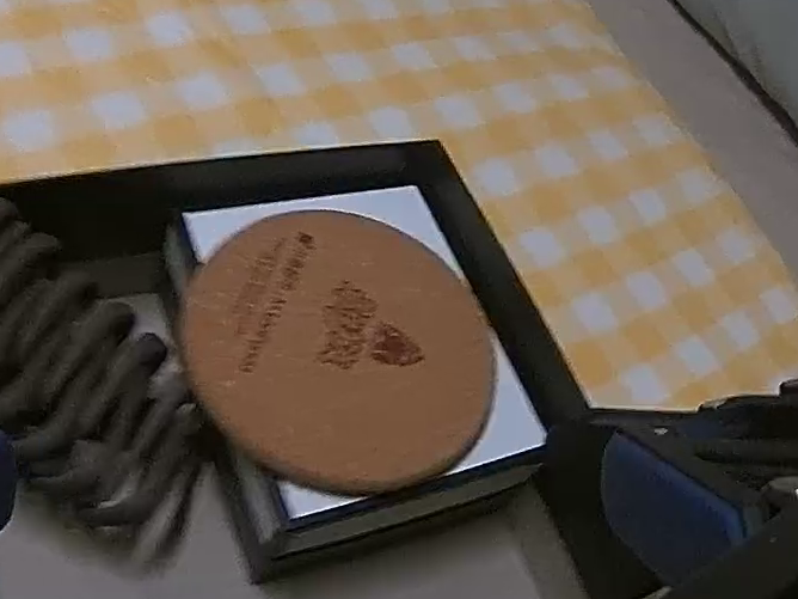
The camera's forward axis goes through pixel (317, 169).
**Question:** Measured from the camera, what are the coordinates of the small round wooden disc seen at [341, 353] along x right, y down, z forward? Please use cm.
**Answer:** (0.9, 3.8, 26.2)

